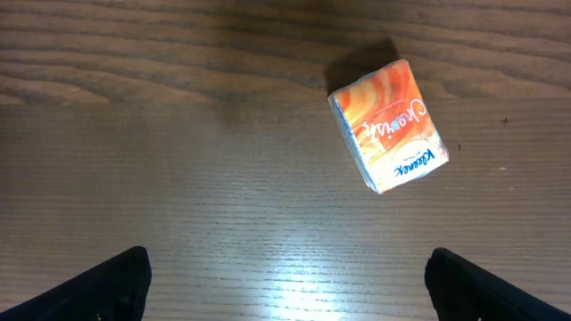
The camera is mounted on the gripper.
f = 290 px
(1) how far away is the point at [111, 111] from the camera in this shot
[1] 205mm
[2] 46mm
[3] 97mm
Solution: [1]
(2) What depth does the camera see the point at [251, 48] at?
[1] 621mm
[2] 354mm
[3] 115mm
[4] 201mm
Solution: [4]
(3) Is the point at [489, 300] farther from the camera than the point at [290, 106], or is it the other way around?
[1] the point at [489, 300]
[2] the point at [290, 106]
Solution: [2]
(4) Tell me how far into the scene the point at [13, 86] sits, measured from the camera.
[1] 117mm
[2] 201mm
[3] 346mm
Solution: [2]
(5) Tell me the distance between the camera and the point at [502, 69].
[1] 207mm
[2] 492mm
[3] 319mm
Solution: [1]
